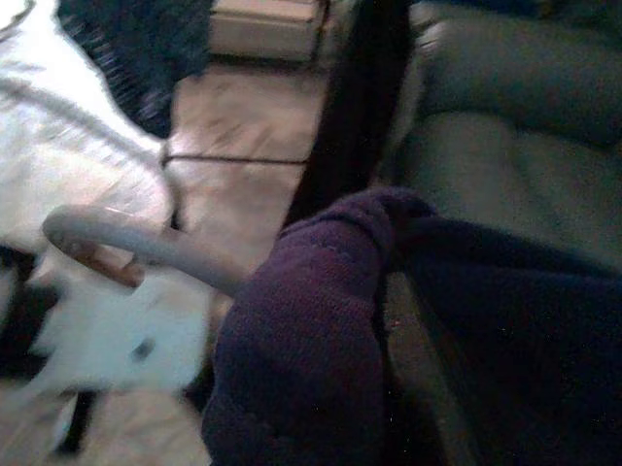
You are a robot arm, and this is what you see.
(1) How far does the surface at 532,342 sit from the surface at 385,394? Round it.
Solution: The straight-line distance between the surface at 385,394 and the surface at 532,342 is 4 cm.
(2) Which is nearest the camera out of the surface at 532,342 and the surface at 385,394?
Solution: The surface at 532,342 and the surface at 385,394 differ in depth, and the closer of them is the surface at 385,394.
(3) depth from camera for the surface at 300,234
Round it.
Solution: The distance between the camera and the surface at 300,234 comes out to 8 cm.
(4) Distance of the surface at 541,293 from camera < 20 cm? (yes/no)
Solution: yes
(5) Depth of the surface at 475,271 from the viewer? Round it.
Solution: The distance from the camera to the surface at 475,271 is 10 cm.
